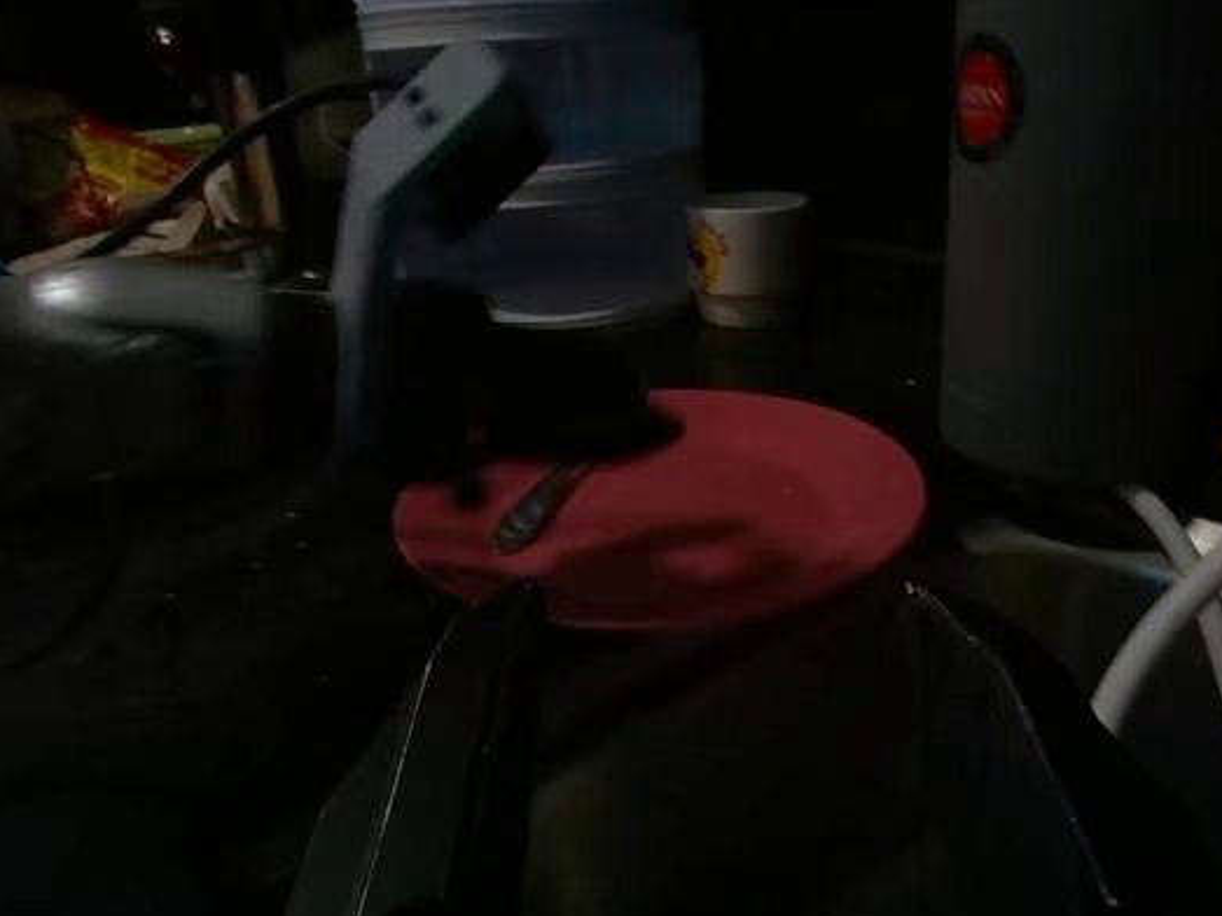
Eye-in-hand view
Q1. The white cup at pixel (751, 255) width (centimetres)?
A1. 7.2 centimetres

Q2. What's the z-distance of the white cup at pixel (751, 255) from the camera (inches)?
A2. 24.6 inches

